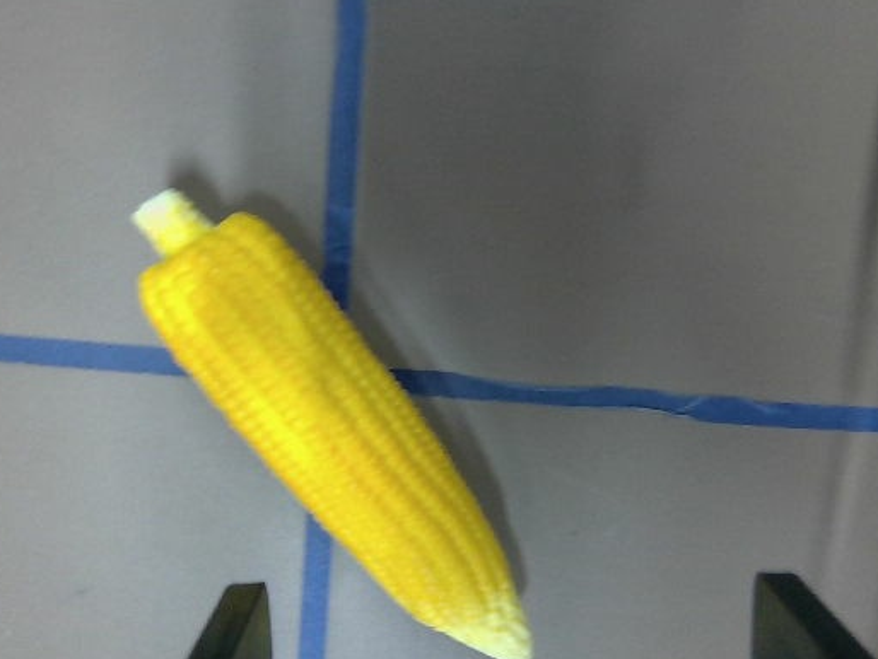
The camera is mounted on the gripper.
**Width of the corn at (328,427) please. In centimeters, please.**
about 5.0 centimeters

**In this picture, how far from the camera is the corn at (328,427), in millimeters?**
about 253 millimeters

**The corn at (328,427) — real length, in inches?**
about 8.3 inches

